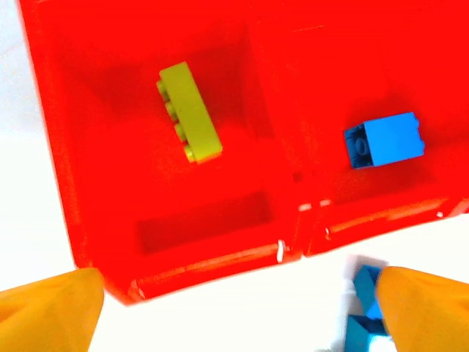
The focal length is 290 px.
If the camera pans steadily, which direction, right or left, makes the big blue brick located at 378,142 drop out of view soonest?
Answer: Left.
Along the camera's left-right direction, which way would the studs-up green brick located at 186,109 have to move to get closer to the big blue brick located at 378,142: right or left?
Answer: Right.
